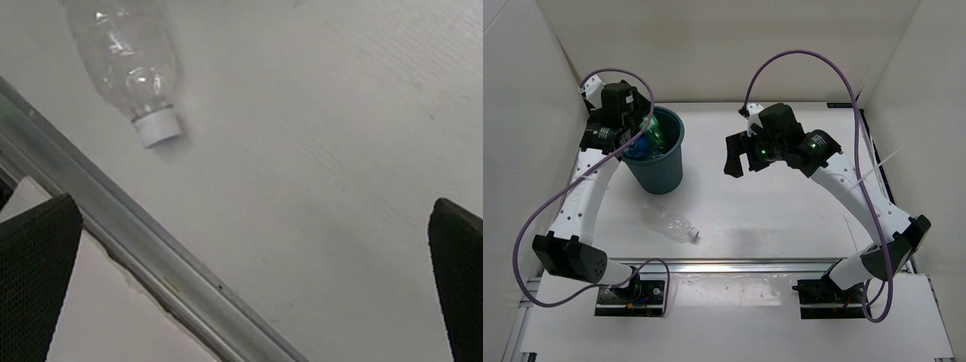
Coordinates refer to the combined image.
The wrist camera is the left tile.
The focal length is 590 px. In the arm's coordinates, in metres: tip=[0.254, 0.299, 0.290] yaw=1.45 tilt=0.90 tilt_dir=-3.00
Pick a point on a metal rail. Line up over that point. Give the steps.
Metal rail: at (173, 275)
Spot straight below the gripper: (393, 156)
Gap right in the picture ≈ -0.172 m
Gap up in the picture ≈ -0.099 m
Picture right, in the arm's axes = (cos(yaw), sin(yaw)) = (cos(1.45), sin(1.45)) = (0.121, 0.993)
Picture up, in the arm's axes = (-sin(yaw), cos(yaw)) = (-0.993, 0.121)
Move = gap right × picture right + gap up × picture up = -0.172 × (0.121, 0.993) + (-0.099) × (-0.993, 0.121) = (0.077, -0.183) m
Target = tip + move = (0.254, 0.299) + (0.077, -0.183) = (0.331, 0.116) m
Distance to move = √(0.077² + (-0.183)²) = 0.199 m
Lined up already (within 0.02 m)? 0.199 ≥ 0.02, so no
